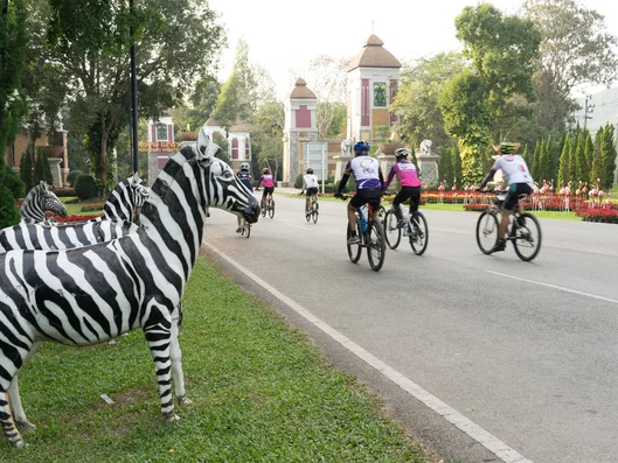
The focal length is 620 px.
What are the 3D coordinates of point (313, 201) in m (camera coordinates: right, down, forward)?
(0.17, -1.08, 22.17)

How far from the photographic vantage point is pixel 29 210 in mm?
9860

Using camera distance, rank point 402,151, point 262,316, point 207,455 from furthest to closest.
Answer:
point 402,151, point 262,316, point 207,455

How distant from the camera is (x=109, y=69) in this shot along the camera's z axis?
33.1 m

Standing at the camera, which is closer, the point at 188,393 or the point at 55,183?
the point at 188,393

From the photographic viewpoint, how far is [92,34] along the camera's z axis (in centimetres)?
1117

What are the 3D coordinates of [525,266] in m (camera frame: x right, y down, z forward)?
(3.91, 0.63, 11.28)

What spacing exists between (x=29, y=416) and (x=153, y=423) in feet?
3.35

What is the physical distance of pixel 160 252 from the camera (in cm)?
445

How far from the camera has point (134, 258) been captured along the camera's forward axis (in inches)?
172

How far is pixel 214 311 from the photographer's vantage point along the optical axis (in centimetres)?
793

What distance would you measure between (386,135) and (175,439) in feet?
203

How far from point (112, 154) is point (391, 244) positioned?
3213 cm

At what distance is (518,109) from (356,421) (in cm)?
5507

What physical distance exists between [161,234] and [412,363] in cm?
272

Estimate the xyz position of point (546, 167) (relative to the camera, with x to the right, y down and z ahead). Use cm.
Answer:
(1550, -420, 4073)

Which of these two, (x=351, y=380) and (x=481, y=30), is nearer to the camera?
(x=351, y=380)

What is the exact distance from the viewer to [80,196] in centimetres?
4084

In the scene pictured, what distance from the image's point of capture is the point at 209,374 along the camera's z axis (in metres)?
5.46

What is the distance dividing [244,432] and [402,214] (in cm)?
952

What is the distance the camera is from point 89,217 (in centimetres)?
1818

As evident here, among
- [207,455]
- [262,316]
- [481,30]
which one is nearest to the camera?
[207,455]

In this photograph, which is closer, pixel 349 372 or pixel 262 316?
pixel 349 372
